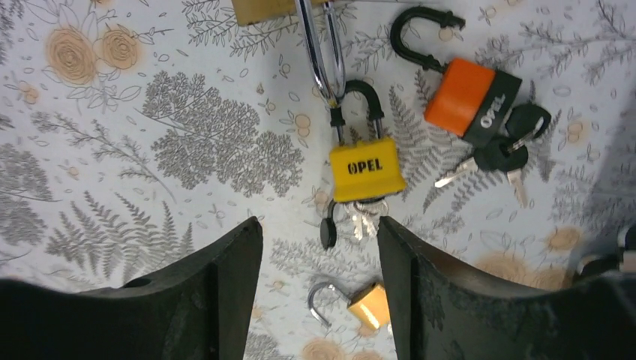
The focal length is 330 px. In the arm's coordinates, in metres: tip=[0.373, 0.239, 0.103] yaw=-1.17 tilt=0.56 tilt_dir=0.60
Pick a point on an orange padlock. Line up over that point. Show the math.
Orange padlock: pixel (469, 106)
Where the gripper would land: (334, 176)
Gap right in the picture ≈ 0.080 m
Gap up in the picture ≈ 0.046 m
Picture right, in the arm's axes = (cos(yaw), sin(yaw)) = (cos(-1.17), sin(-1.17)) = (0.390, -0.921)
Picture up, in the arm's axes = (-sin(yaw), cos(yaw)) = (0.921, 0.390)
Move = gap right × picture right + gap up × picture up = 0.080 × (0.390, -0.921) + 0.046 × (0.921, 0.390) = (0.074, -0.056) m
Target = tip + move = (0.373, 0.239) + (0.074, -0.056) = (0.447, 0.183) m
Distance to move = √(0.074² + (-0.056)²) = 0.093 m
Already lined up (within 0.02 m)? 0.093 ≥ 0.02, so no
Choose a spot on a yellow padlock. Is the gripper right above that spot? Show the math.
Yellow padlock: pixel (365, 163)
Where the gripper would land: (334, 176)
Gap right in the picture ≈ 0.020 m
Gap up in the picture ≈ 0.010 m
Picture right, in the arm's axes = (cos(yaw), sin(yaw)) = (cos(-1.17), sin(-1.17)) = (0.390, -0.921)
Picture up, in the arm's axes = (-sin(yaw), cos(yaw)) = (0.921, 0.390)
Move = gap right × picture right + gap up × picture up = 0.020 × (0.390, -0.921) + 0.010 × (0.921, 0.390) = (0.017, -0.015) m
Target = tip + move = (0.373, 0.239) + (0.017, -0.015) = (0.390, 0.224) m
Distance to move = √(0.017² + (-0.015)²) = 0.023 m
Lined up (within 0.02 m)? 0.023 ≥ 0.02, so no
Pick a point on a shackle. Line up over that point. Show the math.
Shackle: pixel (438, 16)
Where the gripper would land: (334, 176)
Gap right in the picture ≈ 0.061 m
Gap up in the picture ≈ 0.098 m
Picture right, in the arm's axes = (cos(yaw), sin(yaw)) = (cos(-1.17), sin(-1.17)) = (0.390, -0.921)
Picture up, in the arm's axes = (-sin(yaw), cos(yaw)) = (0.921, 0.390)
Move = gap right × picture right + gap up × picture up = 0.061 × (0.390, -0.921) + 0.098 × (0.921, 0.390) = (0.114, -0.018) m
Target = tip + move = (0.373, 0.239) + (0.114, -0.018) = (0.487, 0.221) m
Distance to move = √(0.114² + (-0.018)²) = 0.115 m
Already lined up (within 0.02 m)? 0.115 ≥ 0.02, so no
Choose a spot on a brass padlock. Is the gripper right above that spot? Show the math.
Brass padlock: pixel (367, 307)
Where the gripper would land: (334, 176)
Gap right in the picture ≈ 0.027 m
Gap up in the picture ≈ -0.118 m
Picture right, in the arm's axes = (cos(yaw), sin(yaw)) = (cos(-1.17), sin(-1.17)) = (0.390, -0.921)
Picture up, in the arm's axes = (-sin(yaw), cos(yaw)) = (0.921, 0.390)
Move = gap right × picture right + gap up × picture up = 0.027 × (0.390, -0.921) + (-0.118) × (0.921, 0.390) = (-0.098, -0.071) m
Target = tip + move = (0.373, 0.239) + (-0.098, -0.071) = (0.275, 0.168) m
Distance to move = √((-0.098)² + (-0.071)²) = 0.121 m
Lined up (within 0.02 m)? 0.121 ≥ 0.02, so no
